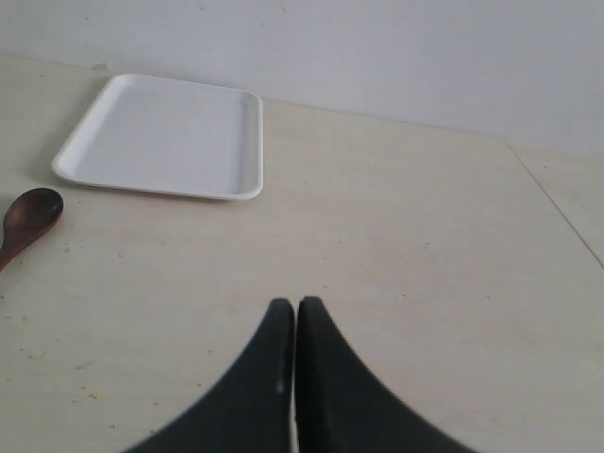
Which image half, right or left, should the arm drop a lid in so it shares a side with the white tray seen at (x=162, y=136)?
left
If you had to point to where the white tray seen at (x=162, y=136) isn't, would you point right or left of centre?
right
